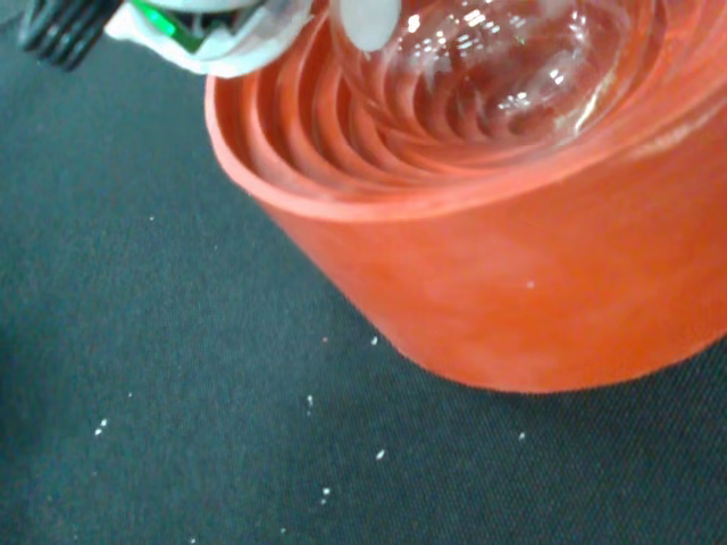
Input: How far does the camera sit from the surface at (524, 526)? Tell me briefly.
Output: Looks like 4.2 inches.
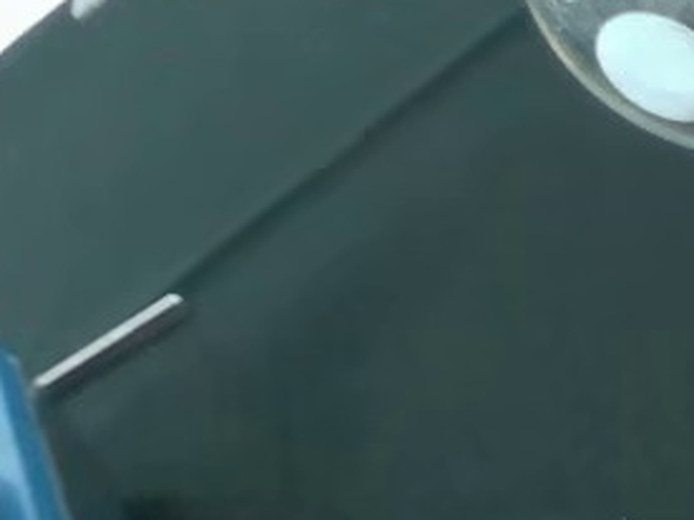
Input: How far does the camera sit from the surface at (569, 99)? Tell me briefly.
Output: Looks like 15.3 inches.
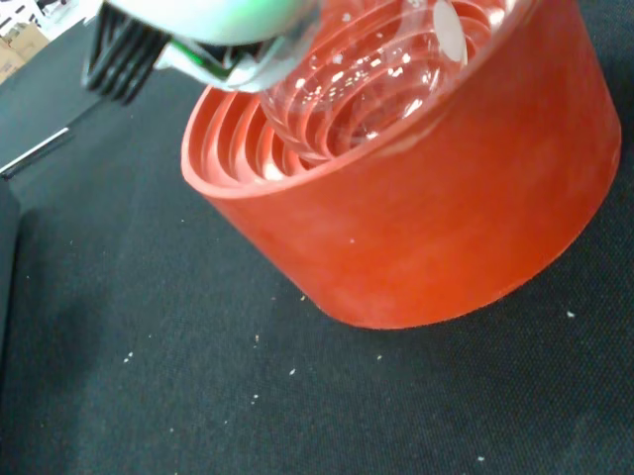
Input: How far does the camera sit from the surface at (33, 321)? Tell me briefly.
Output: Looks like 10.1 inches.
